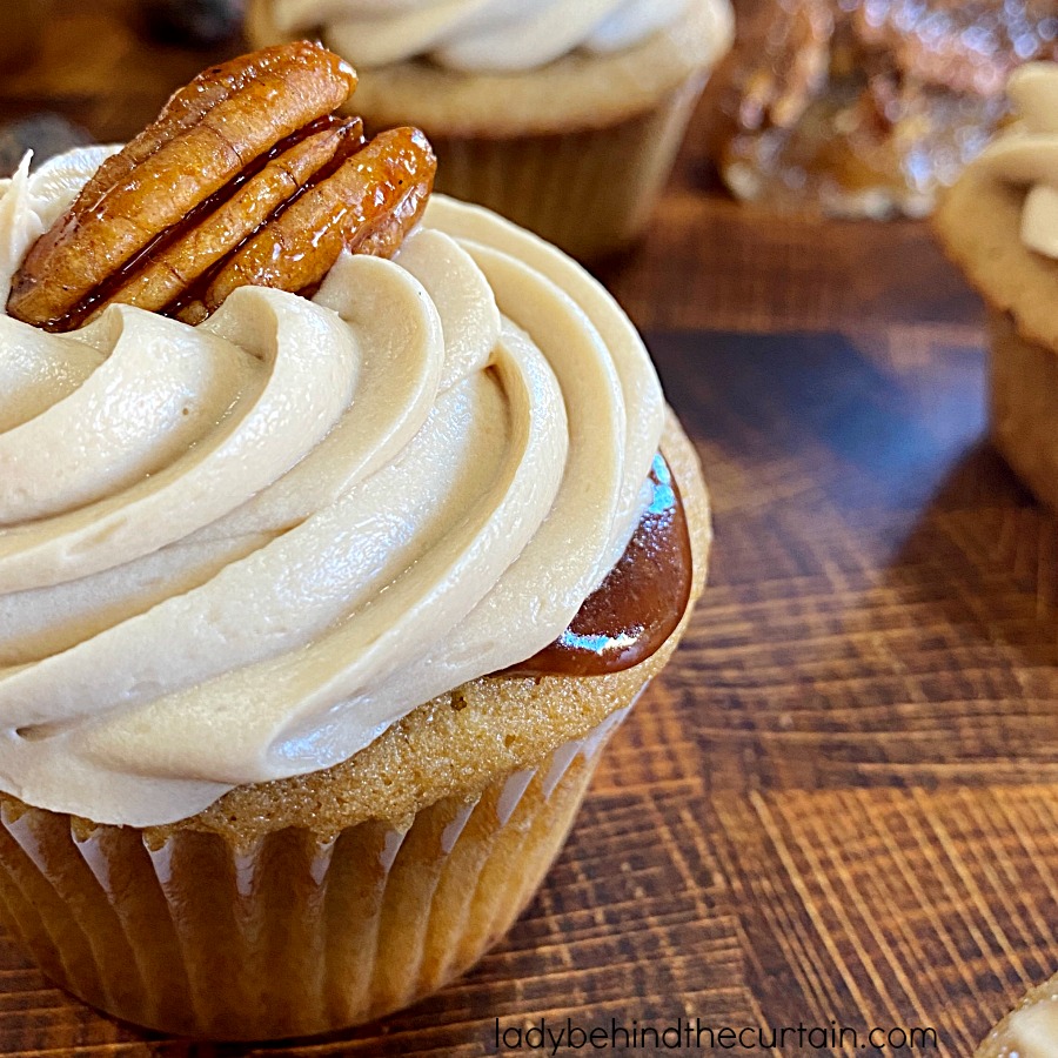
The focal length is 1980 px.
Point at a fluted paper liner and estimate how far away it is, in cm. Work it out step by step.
Pixel: (574, 174)
Endpoints: (437, 188), (675, 158)
Apparent size = √((675 − 437)² + (188 − 158)²) = 240 px
Real size ≈ 3.5 cm
Depth = focal length × real size ÷ apparent size = 1980 × 3.5 ÷ 240 = 28.9 cm
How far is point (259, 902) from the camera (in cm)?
18.0
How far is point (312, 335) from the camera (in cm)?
16.7
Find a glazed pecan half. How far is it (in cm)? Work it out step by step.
Pixel: (229, 196)
Endpoints: (11, 295), (413, 129)
Apparent size = √((413 − 11)² + (295 − 129)²) = 435 px
Real size ≈ 3.8 cm
Depth = focal length × real size ÷ apparent size = 1980 × 3.8 ÷ 435 = 17.3 cm
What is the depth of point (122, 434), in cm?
16.0
